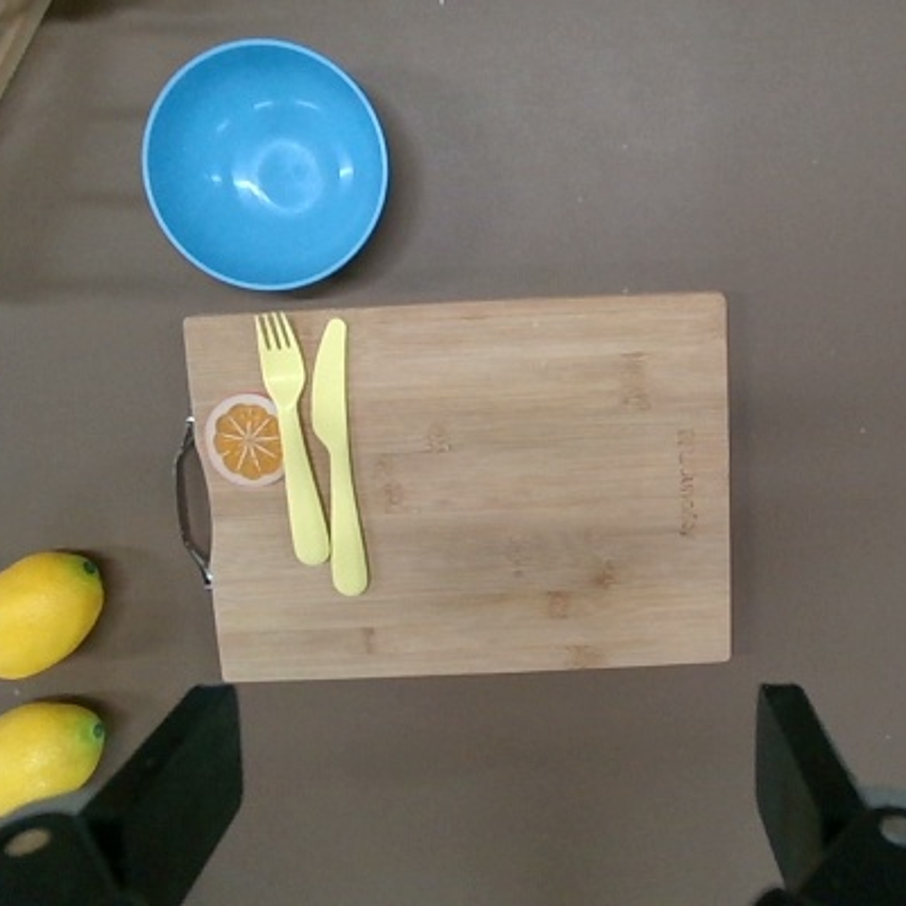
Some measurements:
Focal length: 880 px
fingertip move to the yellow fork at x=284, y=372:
Left by 15.5 cm; up by 3.0 cm; forward by 37.1 cm.
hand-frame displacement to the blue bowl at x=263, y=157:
Left by 16.3 cm; up by 15.8 cm; forward by 36.9 cm.
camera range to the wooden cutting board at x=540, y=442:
54.4 cm.
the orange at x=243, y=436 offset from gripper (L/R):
Left by 18.2 cm.
